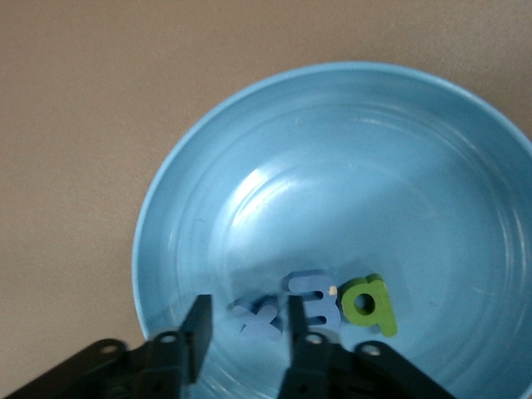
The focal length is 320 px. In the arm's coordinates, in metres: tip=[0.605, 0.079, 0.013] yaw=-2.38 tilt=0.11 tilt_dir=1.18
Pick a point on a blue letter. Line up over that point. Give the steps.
Blue letter: at (314, 307)
Where the gripper would land: (251, 316)
Offset right in the picture ~ 0.034 m
Offset up in the picture ~ 0.006 m
Picture right, in the arm's axes = (cos(yaw), sin(yaw)) = (cos(-2.38), sin(-2.38)) = (-0.724, -0.690)
Picture up, in the arm's axes = (-sin(yaw), cos(yaw)) = (0.690, -0.724)
Move = offset right * picture right + offset up * picture up = 0.034 * (-0.724, -0.690) + 0.006 * (0.690, -0.724) = (-0.020, -0.028) m
Target = tip + move = (0.605, 0.079) + (-0.020, -0.028) = (0.585, 0.051) m
Distance to move = sqrt((-0.020)**2 + (-0.028)**2) = 0.034 m
Lined up before the move (within 0.02 m)? 0.034 >= 0.02, so no
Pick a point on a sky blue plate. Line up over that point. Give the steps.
Sky blue plate: at (332, 166)
Where the gripper would land: (251, 316)
Offset right in the picture ~ 0.043 m
Offset up in the picture ~ 0.080 m
Picture right, in the arm's axes = (cos(yaw), sin(yaw)) = (cos(-2.38), sin(-2.38)) = (-0.724, -0.690)
Picture up, in the arm's axes = (-sin(yaw), cos(yaw)) = (0.690, -0.724)
Move = offset right * picture right + offset up * picture up = 0.043 * (-0.724, -0.690) + 0.080 * (0.690, -0.724) = (0.024, -0.088) m
Target = tip + move = (0.605, 0.079) + (0.024, -0.088) = (0.629, -0.009) m
Distance to move = sqrt(0.024**2 + (-0.088)**2) = 0.091 m
Lined up before the move (within 0.02 m)? 0.091 >= 0.02, so no
